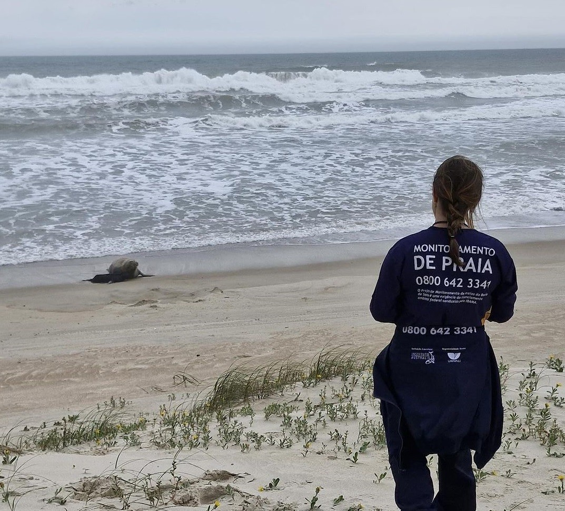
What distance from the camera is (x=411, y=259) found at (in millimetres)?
2291

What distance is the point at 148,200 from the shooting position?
473 inches

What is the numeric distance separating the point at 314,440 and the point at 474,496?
1415mm

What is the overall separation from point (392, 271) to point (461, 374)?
1.52 feet

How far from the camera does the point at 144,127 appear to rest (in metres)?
20.9

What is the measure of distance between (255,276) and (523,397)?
484 cm

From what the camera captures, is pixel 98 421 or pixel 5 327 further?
pixel 5 327

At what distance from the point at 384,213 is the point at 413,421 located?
920 centimetres

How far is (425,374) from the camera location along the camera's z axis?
235 cm

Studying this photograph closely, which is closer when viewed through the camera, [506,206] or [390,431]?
[390,431]

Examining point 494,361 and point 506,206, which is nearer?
point 494,361

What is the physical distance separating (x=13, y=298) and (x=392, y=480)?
241 inches

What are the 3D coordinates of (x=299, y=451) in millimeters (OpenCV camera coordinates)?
(98, 1140, 3699)

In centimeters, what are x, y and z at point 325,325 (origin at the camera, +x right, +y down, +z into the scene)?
(48, 78, 711)

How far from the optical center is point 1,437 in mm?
4414

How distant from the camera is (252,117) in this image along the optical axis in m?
23.8

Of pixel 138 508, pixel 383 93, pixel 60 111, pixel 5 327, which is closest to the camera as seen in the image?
pixel 138 508

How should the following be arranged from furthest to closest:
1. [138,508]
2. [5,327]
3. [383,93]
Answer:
1. [383,93]
2. [5,327]
3. [138,508]

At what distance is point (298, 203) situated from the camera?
39.2 ft

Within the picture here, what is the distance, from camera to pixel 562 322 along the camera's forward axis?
6855 mm

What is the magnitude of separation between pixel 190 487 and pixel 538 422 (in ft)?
7.27

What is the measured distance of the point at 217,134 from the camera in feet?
65.5

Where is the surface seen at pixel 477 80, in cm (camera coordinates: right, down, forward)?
(1416, -1274, 4619)
